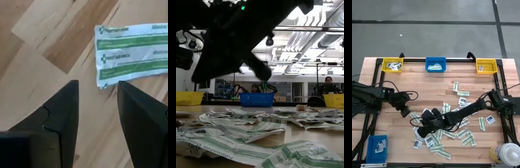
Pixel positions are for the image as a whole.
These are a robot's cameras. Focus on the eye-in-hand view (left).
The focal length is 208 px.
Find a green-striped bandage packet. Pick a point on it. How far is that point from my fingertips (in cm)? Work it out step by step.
Where the fingertips would meet: at (98, 92), depth ≈ 11.0 cm
Green-striped bandage packet: at (141, 53), depth ≈ 16.1 cm
Ahead = object depth − fingertip depth = 16.1 − 11.0 = 5.1 cm
Right of the fingertips ≈ 3.8 cm
Down from the fingertips ≈ -2.1 cm
Distance = √(ahead² + right² + down²) = √(5.1² + 3.8² + (-2.1)²) = 6.7 cm
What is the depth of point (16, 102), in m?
0.120
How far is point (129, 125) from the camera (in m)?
0.085
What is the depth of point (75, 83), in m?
0.102
